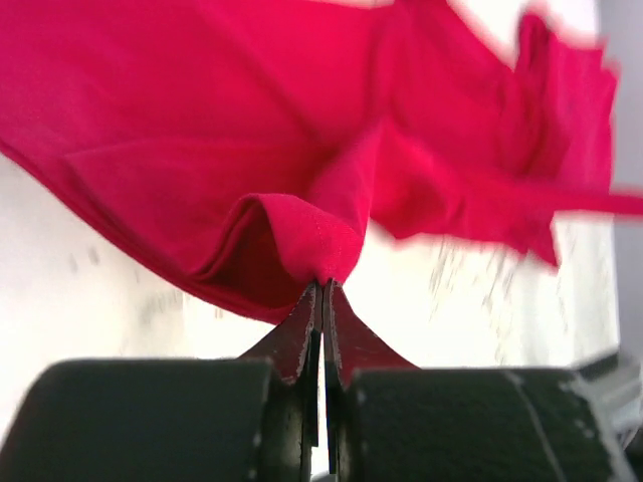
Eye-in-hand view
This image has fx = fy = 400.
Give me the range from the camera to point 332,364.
0.075 m
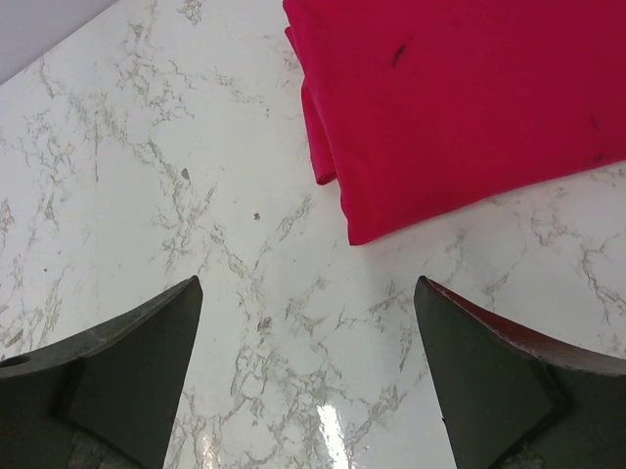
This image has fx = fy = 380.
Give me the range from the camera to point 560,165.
0.202 m
